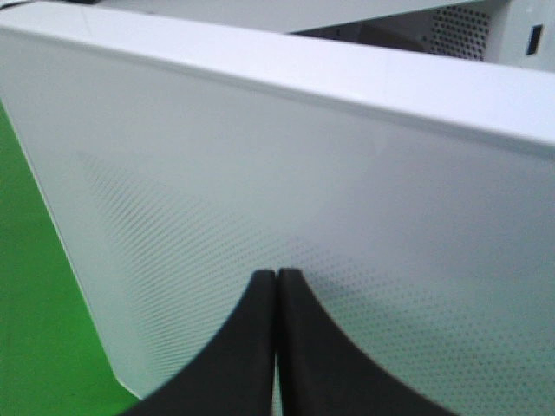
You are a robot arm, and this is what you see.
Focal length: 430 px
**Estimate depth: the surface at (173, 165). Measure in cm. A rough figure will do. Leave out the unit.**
14

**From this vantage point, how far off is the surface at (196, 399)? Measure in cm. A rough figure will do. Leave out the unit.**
6

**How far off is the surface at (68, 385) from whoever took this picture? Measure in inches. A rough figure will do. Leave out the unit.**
13

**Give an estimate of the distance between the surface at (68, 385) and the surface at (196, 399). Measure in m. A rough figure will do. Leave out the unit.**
0.33

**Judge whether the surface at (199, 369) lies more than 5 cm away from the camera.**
yes

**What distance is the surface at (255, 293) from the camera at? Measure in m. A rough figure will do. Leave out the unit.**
0.10

